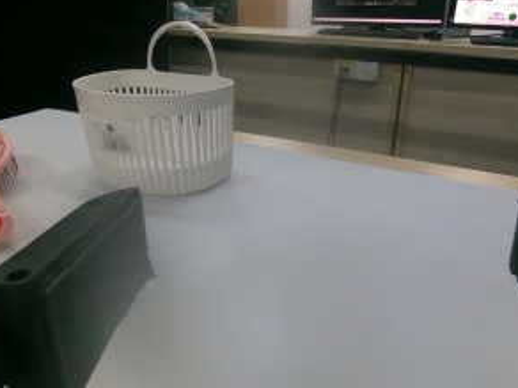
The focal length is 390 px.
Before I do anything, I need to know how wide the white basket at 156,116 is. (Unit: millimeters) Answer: 144
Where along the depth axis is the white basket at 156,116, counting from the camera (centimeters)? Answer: 33.4
